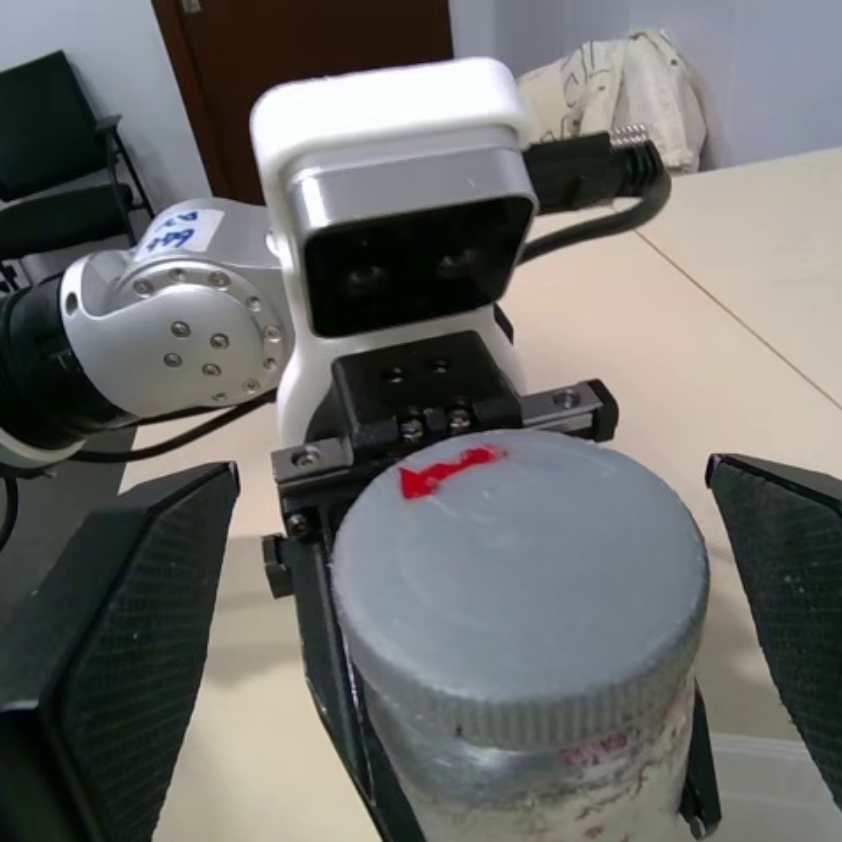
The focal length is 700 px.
The estimated width of the grey lid is 1.7in.
From where the picture was taken, the grey lid is about 3.0in away.
